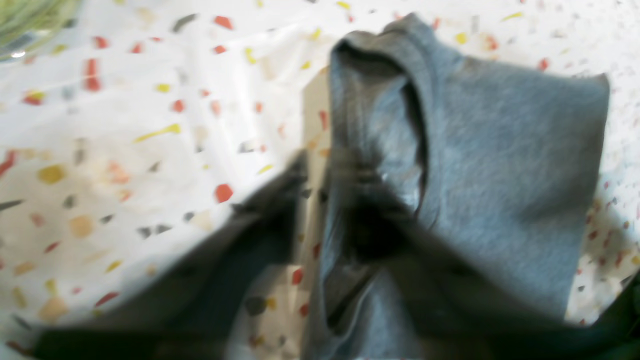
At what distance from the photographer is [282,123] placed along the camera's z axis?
0.19 metres

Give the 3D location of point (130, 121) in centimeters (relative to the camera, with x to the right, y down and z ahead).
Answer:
(-12.2, -3.9, 17.0)

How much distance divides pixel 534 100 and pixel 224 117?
0.20 metres

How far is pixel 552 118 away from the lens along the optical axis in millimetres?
174

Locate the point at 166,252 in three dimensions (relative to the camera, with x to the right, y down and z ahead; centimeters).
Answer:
(-10.3, 4.5, 17.6)

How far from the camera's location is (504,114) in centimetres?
17.0

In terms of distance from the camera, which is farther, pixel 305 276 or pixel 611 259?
pixel 611 259

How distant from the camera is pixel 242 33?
0.605 feet

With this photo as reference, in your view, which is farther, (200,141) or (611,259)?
(611,259)

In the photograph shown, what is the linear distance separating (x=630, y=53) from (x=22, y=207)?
557mm

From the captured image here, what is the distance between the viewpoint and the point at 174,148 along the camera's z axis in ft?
0.58

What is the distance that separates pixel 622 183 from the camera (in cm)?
28.9

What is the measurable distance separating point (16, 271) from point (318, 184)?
187 mm

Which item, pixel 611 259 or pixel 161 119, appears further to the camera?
pixel 611 259

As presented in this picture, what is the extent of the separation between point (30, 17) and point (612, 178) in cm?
50.4

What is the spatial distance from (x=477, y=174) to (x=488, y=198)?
0.02 metres

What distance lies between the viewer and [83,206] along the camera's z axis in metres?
0.16

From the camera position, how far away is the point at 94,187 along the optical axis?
0.17m

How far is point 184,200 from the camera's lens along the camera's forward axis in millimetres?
178

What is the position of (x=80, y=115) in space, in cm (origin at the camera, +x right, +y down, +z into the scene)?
(-14.9, -4.1, 16.3)
